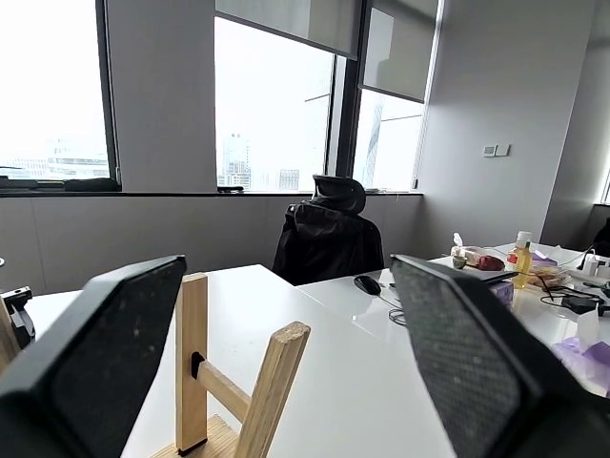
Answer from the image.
Input: Report the depth value at the spot at (65, 200). No need to be exact. Tell me briefly.
Output: About 1.3 meters.
Input: In this picture, how far from the camera is the spot at (93, 65)? No need to be exact. Tell me briefly.
Output: Somewhere near 1.3 meters.
Input: Range to the spot at (107, 52)? No need to be exact. Tell me briefly.
Output: Maybe 1.3 meters.
